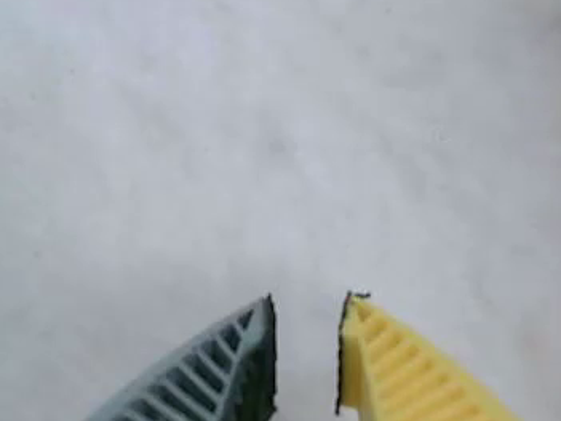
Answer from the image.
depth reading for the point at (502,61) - 6.8 inches
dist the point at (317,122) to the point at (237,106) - 0.9 inches
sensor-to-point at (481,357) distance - 6.3 inches
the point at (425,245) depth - 6.6 inches
